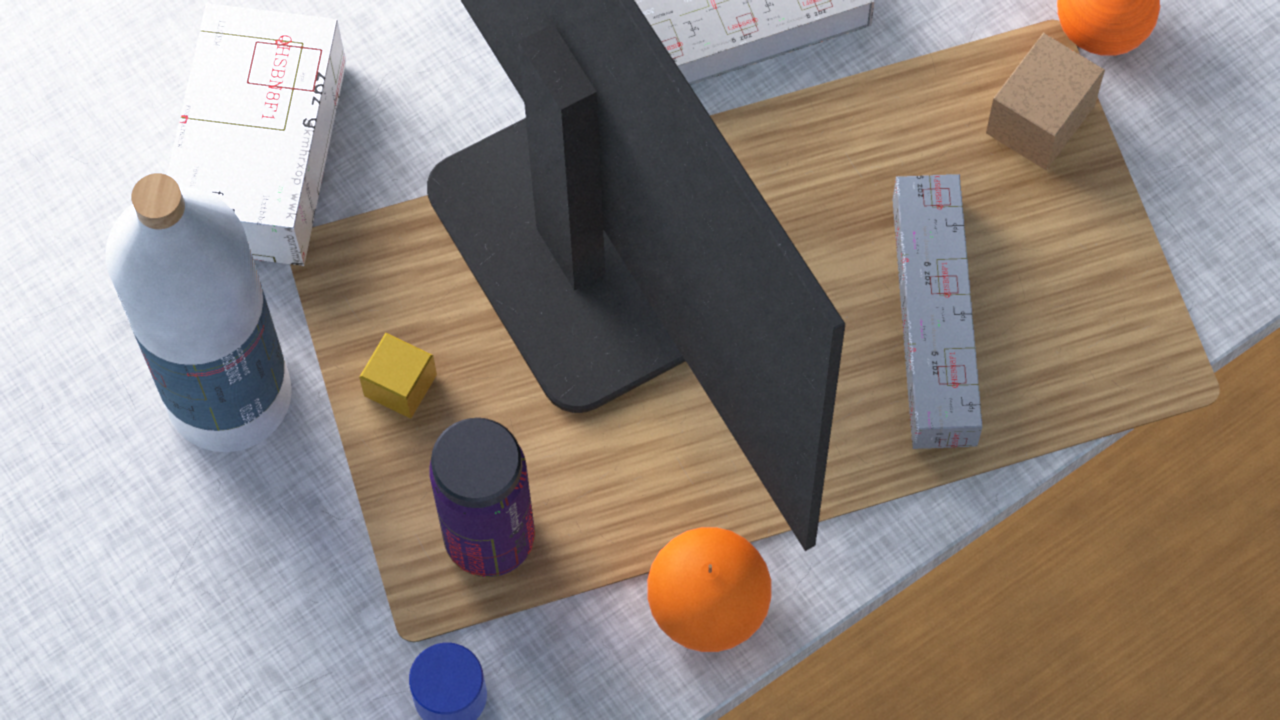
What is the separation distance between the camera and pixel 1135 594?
2809 mm

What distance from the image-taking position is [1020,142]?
2091mm

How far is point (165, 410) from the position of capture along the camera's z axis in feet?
6.691

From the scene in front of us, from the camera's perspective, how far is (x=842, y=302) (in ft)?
6.768

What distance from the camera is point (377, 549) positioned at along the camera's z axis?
78.54 inches

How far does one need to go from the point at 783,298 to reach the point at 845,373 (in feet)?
1.330

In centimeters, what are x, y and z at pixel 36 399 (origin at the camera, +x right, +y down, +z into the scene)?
(-41.9, 2.7, 204.3)

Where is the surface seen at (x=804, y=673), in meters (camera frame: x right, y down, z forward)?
(0.155, 0.296, 2.781)

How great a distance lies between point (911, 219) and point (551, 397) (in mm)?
279

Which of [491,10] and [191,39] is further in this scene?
[191,39]

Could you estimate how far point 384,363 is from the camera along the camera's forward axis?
79.05 inches

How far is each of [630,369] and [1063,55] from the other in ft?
1.245

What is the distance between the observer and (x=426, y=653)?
1.926 metres

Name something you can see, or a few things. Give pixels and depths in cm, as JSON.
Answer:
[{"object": "box", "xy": [1044, 101], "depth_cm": 206.2}]

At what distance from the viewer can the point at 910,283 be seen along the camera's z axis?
2027mm

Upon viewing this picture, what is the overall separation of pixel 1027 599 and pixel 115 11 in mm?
1105

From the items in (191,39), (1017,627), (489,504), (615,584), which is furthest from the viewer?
(1017,627)
